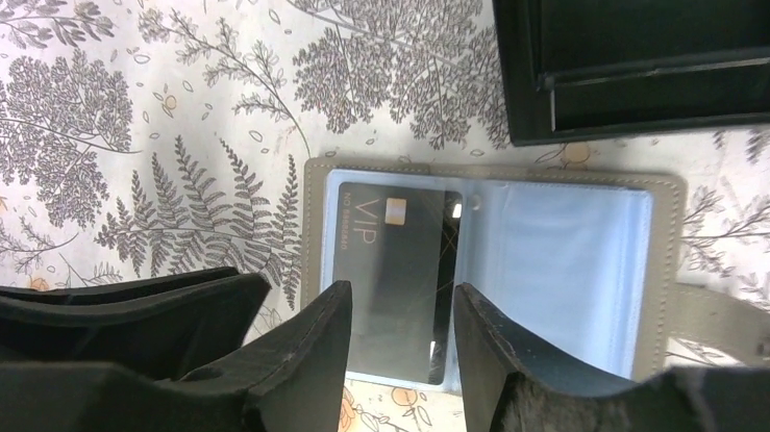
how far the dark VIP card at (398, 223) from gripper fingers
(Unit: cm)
5.0 centimeters.
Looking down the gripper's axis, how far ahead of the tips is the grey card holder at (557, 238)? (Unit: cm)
3.1 centimeters.
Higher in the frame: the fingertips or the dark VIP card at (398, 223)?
The dark VIP card at (398, 223).
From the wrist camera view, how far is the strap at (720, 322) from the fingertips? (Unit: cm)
12.6 centimeters.
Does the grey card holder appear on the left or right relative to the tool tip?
Right.
